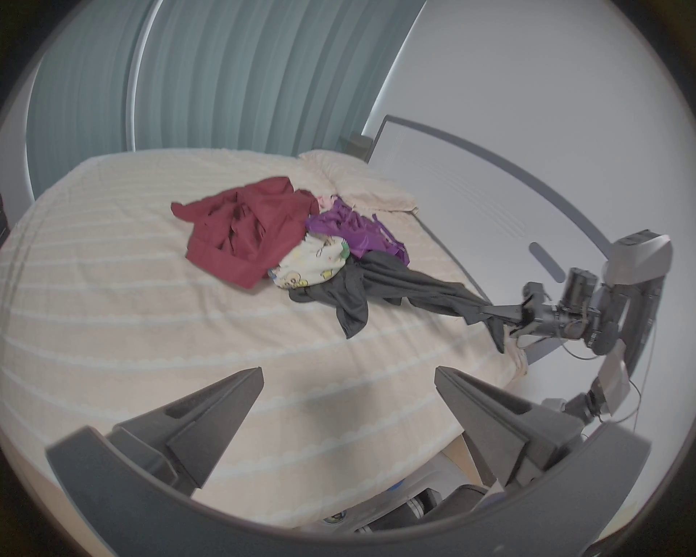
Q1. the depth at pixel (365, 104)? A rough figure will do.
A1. 116 cm

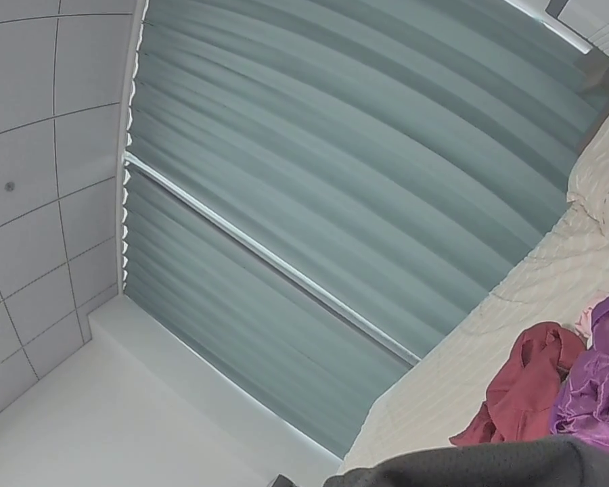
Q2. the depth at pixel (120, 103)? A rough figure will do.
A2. 235 cm

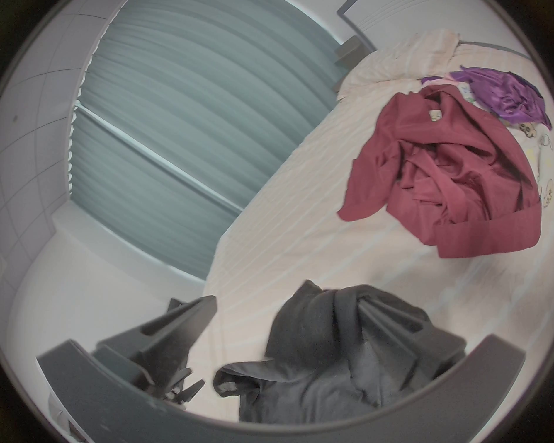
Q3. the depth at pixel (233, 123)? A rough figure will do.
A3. 109 cm

